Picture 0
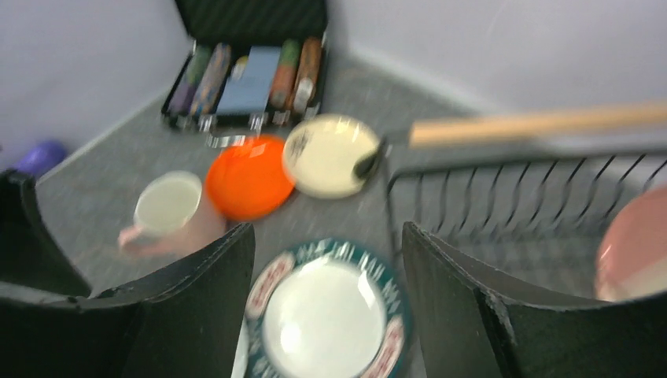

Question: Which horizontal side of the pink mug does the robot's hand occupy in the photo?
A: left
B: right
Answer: B: right

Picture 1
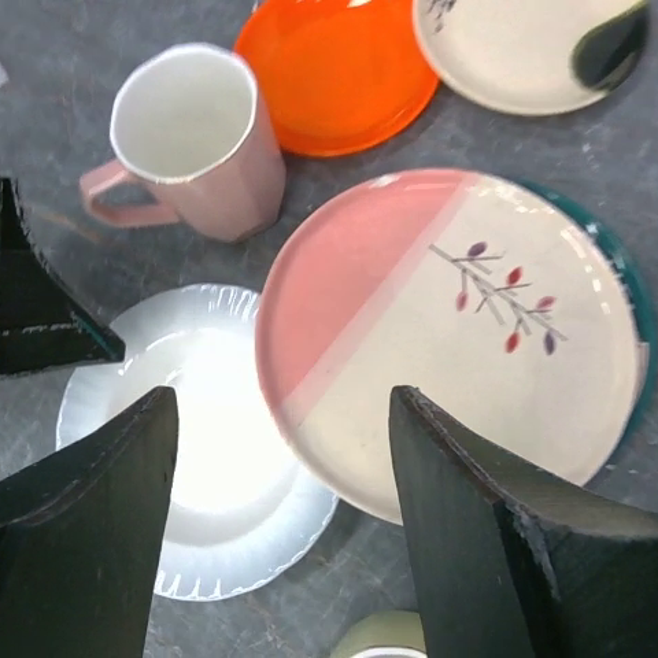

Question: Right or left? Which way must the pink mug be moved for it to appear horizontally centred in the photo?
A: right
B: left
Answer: A: right

